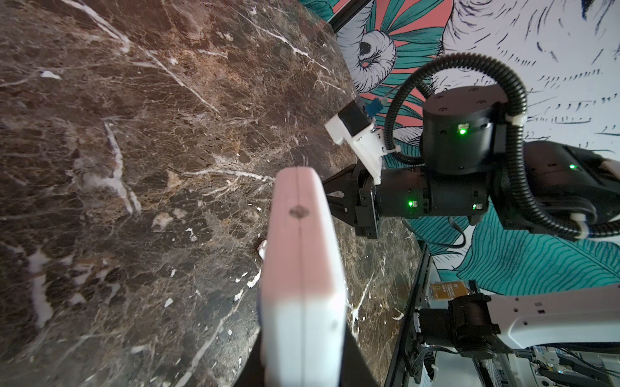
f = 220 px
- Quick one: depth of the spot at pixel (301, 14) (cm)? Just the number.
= 52.0
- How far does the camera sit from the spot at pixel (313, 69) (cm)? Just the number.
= 47.9
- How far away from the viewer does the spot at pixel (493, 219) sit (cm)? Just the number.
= 60.1
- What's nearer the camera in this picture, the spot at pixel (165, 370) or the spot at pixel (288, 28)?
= spot at pixel (165, 370)
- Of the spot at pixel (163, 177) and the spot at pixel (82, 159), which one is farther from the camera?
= spot at pixel (163, 177)
